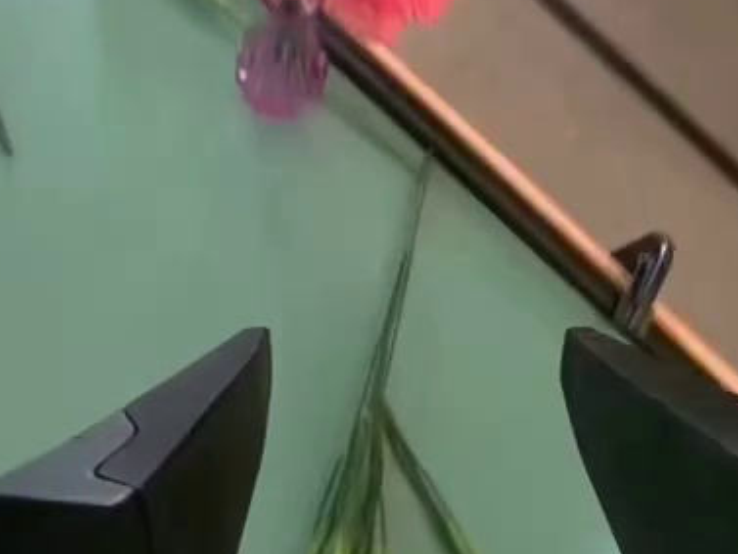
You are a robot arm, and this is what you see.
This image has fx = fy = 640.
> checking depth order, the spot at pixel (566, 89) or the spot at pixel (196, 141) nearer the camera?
the spot at pixel (196, 141)
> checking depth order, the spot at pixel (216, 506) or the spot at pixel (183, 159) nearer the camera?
the spot at pixel (216, 506)
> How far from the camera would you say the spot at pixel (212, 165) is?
approx. 42.5 centimeters
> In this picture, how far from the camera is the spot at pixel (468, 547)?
approx. 38.4 centimeters
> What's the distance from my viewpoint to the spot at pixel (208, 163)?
approx. 42.5 centimeters
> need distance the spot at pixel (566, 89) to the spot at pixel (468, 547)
approx. 143.7 centimeters
